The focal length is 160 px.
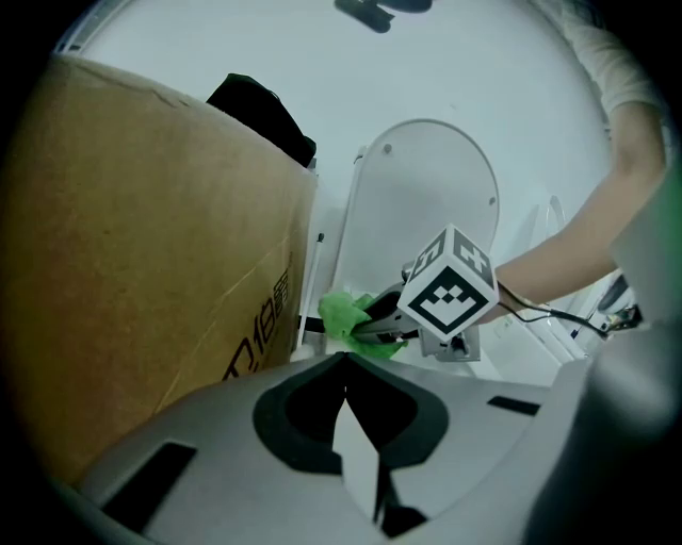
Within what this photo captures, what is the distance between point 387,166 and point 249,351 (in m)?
0.359

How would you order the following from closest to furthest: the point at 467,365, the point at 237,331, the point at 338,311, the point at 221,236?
the point at 221,236 → the point at 237,331 → the point at 338,311 → the point at 467,365

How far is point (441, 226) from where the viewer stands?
29.8 cm

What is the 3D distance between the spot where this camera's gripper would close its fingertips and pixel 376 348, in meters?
0.140

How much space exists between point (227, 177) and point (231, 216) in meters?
0.029

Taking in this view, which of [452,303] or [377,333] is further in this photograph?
[377,333]

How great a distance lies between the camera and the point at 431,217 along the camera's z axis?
29.1cm

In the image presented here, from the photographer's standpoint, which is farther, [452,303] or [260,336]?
[260,336]

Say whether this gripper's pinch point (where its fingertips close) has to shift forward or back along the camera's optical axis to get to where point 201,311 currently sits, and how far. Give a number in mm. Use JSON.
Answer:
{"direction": "back", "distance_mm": 24}

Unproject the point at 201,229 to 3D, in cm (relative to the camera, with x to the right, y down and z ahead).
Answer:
(-8.0, -2.5, 7.4)

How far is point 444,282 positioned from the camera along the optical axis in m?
0.114

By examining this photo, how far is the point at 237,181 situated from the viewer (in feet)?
0.309

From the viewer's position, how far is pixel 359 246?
0.310 meters

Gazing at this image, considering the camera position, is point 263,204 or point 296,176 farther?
point 296,176

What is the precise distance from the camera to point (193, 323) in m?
0.077

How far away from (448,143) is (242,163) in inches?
14.24

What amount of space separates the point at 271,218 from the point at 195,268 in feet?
0.410

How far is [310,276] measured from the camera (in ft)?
1.966

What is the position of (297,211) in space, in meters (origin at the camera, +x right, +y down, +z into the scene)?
(-0.088, -0.128, 0.315)

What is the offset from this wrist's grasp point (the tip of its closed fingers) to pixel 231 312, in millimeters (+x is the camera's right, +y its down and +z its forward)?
(-106, -18, 17)

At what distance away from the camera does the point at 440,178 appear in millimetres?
260

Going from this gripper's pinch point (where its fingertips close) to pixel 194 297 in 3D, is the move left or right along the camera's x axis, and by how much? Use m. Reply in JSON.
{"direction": "left", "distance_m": 0.097}

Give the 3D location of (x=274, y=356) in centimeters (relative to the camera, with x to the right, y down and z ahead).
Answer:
(-13.5, 17.0, 29.3)

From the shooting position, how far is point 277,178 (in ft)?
0.536

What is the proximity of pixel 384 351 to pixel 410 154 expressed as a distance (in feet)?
1.130

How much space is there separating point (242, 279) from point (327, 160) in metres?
0.469

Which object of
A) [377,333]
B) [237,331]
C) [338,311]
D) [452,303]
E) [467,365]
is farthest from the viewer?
[467,365]
